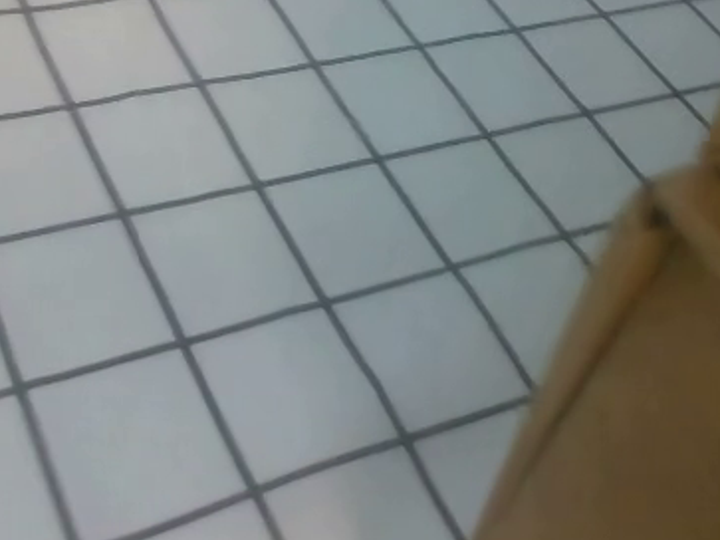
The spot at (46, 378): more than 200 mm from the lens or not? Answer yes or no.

yes

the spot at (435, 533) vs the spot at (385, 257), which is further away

Comparing the spot at (435, 533) with the spot at (385, 257), the object at greater depth is the spot at (385, 257).

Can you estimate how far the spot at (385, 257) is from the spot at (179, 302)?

The distance separating the spot at (179, 302) and the spot at (385, 257) is roughly 63 mm.

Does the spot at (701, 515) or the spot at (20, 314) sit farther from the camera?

Between the spot at (701, 515) and the spot at (20, 314), the object deeper in the scene is the spot at (20, 314).

